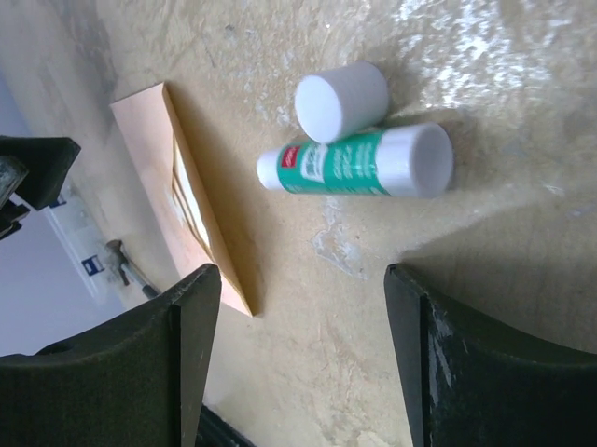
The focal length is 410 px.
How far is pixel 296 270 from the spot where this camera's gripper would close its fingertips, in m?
0.062

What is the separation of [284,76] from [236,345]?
0.256 m

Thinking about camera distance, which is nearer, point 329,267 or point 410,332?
point 410,332

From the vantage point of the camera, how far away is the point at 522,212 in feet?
0.338

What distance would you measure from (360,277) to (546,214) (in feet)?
0.269

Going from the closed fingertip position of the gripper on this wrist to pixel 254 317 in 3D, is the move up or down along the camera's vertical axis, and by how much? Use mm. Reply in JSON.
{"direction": "down", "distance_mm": 37}

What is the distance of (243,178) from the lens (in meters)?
0.209

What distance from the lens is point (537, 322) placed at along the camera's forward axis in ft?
0.371

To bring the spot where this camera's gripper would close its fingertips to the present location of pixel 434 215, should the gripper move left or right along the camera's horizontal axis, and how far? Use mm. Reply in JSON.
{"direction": "right", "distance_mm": 41}

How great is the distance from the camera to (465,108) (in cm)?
10.4

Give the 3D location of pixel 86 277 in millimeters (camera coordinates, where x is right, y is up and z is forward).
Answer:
(-349, -88, 671)

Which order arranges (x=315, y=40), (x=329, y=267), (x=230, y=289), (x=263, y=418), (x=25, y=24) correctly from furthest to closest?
(x=25, y=24) > (x=263, y=418) > (x=230, y=289) > (x=329, y=267) > (x=315, y=40)

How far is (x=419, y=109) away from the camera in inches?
4.49

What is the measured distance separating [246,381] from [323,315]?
0.201m

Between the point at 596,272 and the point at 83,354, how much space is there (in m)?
0.115

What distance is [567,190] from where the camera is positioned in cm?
9.3

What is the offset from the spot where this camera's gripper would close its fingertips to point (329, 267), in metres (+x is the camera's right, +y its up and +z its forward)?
(0.013, 0.008, 0.036)

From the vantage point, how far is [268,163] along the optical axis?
15.1 cm

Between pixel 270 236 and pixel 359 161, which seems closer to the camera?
pixel 359 161

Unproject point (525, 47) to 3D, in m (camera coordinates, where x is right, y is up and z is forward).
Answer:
(0.050, 0.039, 0.087)

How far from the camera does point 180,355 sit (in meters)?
0.100

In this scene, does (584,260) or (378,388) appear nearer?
(584,260)

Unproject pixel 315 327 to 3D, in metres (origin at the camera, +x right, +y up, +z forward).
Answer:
(0.009, -0.056, 0.219)

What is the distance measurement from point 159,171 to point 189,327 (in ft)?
0.689

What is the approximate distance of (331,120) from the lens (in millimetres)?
113

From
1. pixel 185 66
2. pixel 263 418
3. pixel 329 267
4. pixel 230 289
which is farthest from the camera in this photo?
pixel 263 418

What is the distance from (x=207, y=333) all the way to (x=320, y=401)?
0.160 meters
